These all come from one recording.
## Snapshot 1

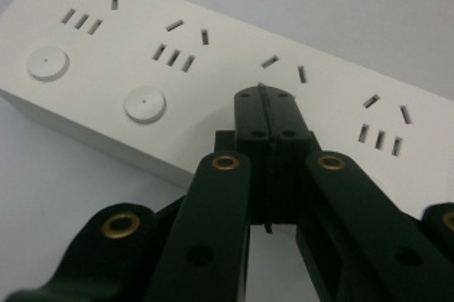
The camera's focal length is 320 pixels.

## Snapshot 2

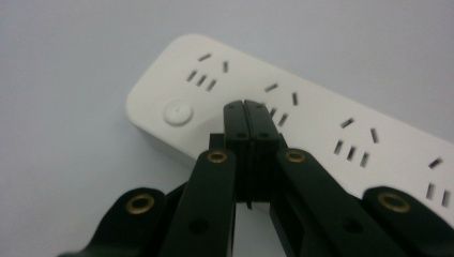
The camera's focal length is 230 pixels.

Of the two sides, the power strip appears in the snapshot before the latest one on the left.
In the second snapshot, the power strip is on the right.
